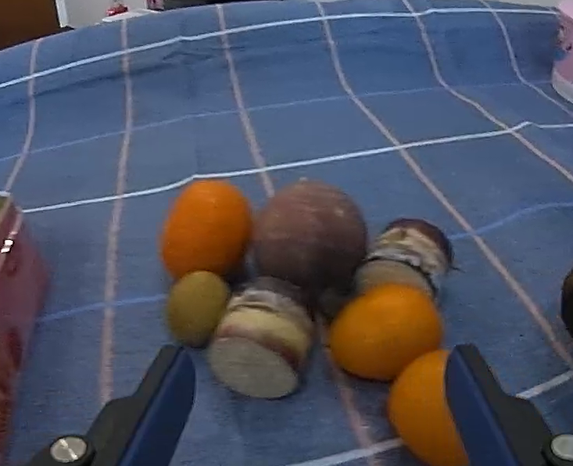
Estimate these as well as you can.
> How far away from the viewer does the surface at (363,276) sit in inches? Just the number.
7.1
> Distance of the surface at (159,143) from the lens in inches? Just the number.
12.6
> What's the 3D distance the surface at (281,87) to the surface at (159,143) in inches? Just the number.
4.5
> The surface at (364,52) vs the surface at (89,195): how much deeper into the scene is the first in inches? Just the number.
4.5
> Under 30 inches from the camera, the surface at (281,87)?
yes
